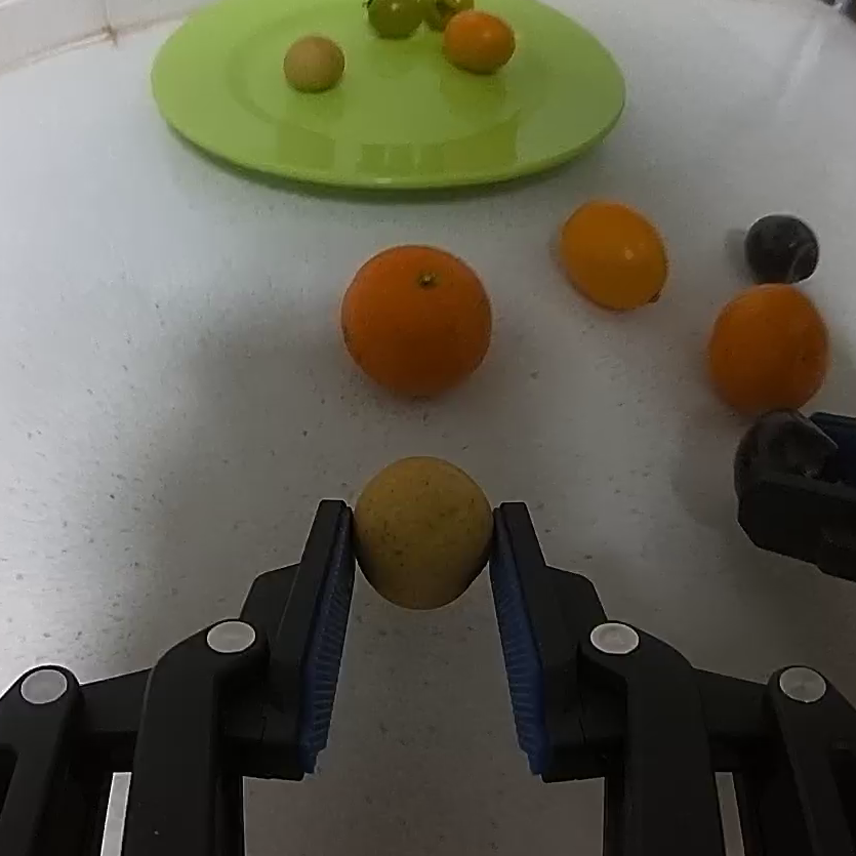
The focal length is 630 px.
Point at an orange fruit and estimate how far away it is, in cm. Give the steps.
Position in the image: (414, 310)
Opposite edges: (362, 265), (470, 373)
Apparent size = √((470 - 362)² + (373 - 265)²) = 153 px
True size ≈ 4.0 cm
Depth = focal length · true size / apparent size = 630 · 4.0 / 153 = 16.5 cm
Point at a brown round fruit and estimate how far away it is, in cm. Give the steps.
Position in the image: (419, 514)
Opposite edges: (422, 457), (422, 609)
Apparent size = 609 - 457 = 152 px
True size ≈ 2.8 cm
Depth = focal length · true size / apparent size = 630 · 2.8 / 152 = 11.6 cm
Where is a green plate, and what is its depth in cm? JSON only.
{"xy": [403, 120], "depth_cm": 25.0}
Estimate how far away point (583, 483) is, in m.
0.163
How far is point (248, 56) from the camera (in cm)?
27.1
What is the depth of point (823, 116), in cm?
32.2
